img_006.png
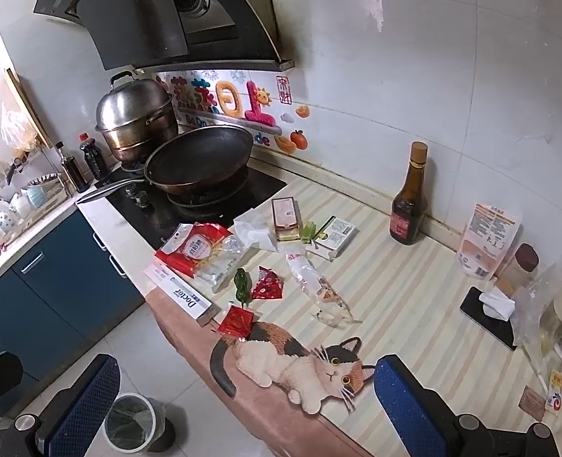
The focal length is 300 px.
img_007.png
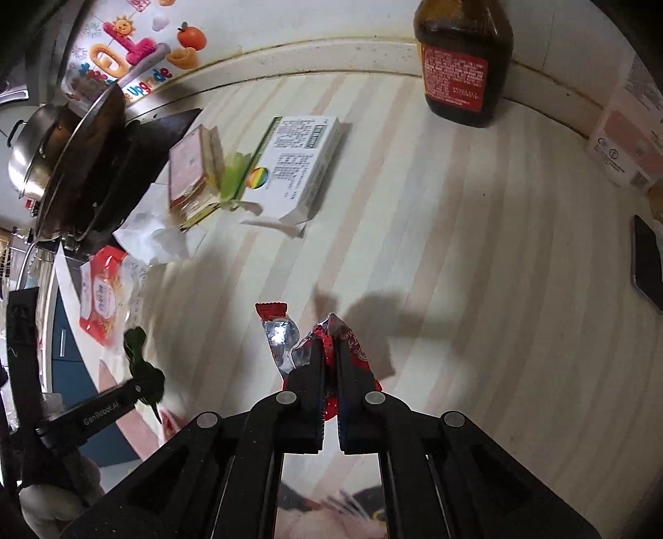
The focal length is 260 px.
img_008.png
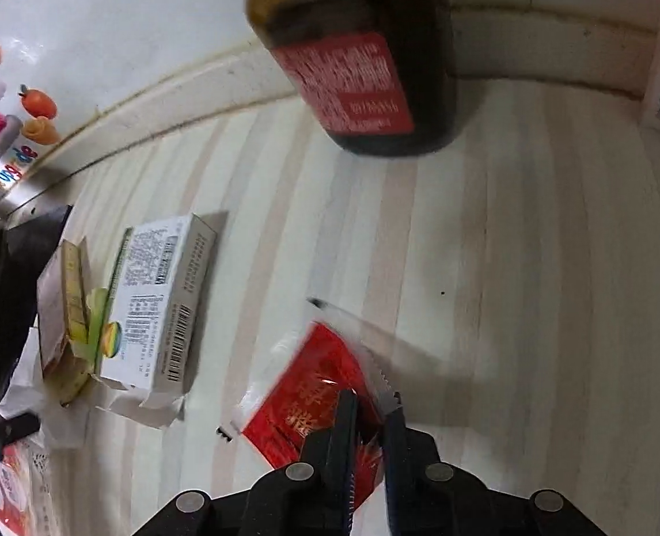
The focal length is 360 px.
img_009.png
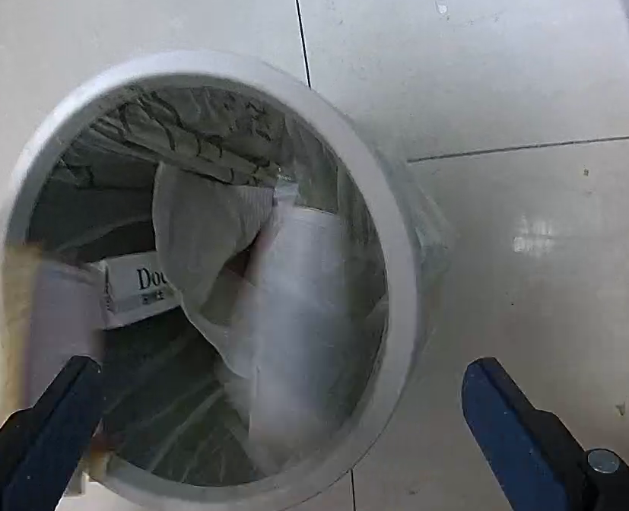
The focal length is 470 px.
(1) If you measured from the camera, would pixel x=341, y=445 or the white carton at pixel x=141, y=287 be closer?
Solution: pixel x=341, y=445
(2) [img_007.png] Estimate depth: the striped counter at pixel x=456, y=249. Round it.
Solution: 0.17 m
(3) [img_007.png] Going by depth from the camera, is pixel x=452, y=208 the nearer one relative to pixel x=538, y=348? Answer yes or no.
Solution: no
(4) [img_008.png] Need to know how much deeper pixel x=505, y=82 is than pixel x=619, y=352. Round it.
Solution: 0.07 m
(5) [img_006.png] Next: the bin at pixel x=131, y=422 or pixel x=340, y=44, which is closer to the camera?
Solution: pixel x=340, y=44
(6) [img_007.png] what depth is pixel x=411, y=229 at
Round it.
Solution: 0.18 m
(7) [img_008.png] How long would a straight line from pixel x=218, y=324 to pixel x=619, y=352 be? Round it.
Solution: 0.21 m
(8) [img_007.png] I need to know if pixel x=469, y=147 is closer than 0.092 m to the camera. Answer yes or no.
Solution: no
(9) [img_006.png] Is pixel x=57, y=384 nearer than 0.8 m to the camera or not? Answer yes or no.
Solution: no
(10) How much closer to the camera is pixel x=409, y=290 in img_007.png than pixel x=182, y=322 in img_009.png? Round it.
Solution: 0.17 m
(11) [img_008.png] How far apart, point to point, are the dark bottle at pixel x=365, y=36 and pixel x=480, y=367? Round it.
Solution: 0.15 m
